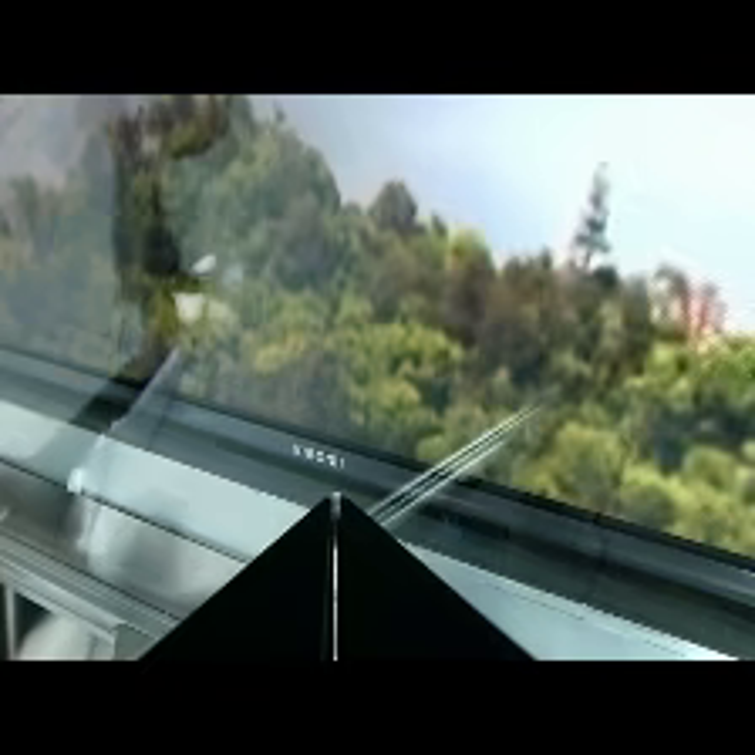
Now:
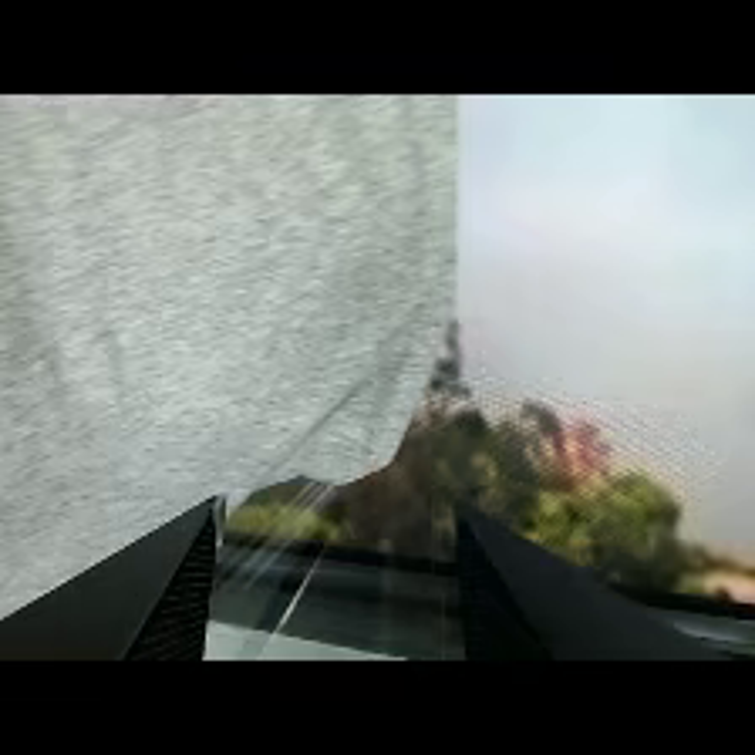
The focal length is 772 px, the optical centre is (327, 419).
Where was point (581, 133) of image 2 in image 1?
out of view
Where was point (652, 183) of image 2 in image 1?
out of view
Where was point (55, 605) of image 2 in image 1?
on the gripper
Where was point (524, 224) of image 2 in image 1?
out of view
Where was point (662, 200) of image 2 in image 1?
out of view
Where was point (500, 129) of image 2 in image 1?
out of view
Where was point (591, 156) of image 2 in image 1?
out of view
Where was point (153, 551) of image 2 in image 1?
on the gripper
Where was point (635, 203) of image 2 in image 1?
out of view
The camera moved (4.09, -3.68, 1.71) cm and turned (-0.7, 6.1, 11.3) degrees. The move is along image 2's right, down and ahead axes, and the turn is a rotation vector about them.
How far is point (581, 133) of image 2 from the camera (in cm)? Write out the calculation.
Match in image 1: out of view, so can't triangulate
Depth by eye ≈ 19.3 cm
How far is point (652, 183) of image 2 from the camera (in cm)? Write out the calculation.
Match in image 1: out of view, so can't triangulate
Depth by eye ≈ 19.1 cm
